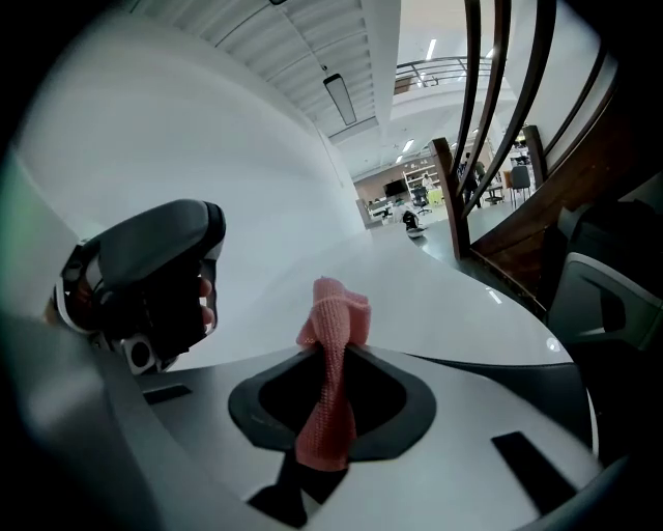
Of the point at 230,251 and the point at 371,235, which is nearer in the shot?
the point at 230,251

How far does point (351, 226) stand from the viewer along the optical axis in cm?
227.0

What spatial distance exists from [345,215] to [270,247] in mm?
1651

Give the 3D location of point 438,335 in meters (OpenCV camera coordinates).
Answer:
(0.126, 0.083, 0.160)

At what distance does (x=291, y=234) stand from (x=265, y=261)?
269 millimetres

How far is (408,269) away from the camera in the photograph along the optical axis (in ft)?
1.088

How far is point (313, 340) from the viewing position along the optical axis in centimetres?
10.0

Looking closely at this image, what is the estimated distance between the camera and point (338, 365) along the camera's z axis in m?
0.092

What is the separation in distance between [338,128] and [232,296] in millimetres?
3452

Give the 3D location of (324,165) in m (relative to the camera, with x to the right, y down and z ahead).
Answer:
(-0.128, -1.345, 1.851)

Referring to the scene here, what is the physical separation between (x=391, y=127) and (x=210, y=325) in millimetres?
4416

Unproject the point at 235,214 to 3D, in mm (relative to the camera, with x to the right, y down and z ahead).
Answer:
(-373, -200, 516)

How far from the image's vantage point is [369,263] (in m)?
0.453

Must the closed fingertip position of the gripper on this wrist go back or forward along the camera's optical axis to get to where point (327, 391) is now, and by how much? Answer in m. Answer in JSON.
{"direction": "back", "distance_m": 0.020}

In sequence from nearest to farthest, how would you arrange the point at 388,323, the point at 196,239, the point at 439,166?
the point at 196,239, the point at 388,323, the point at 439,166

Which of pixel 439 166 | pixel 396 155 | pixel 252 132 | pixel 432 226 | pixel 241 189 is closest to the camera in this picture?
pixel 241 189

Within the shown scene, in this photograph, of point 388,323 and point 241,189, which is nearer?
point 388,323

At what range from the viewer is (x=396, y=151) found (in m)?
4.014

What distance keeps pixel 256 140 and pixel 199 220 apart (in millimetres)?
1005

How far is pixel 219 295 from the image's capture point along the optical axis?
0.403 m

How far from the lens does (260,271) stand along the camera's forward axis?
1.906ft

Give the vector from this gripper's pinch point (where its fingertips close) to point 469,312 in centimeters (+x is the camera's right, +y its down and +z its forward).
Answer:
(18.4, 0.7, 5.6)

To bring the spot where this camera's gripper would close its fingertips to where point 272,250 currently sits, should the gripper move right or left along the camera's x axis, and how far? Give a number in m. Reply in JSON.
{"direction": "left", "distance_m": 0.269}

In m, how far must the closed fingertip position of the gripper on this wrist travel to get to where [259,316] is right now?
0.366

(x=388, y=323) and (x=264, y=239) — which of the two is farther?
(x=264, y=239)

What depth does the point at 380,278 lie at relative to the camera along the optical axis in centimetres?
34.9

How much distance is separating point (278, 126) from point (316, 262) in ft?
3.906
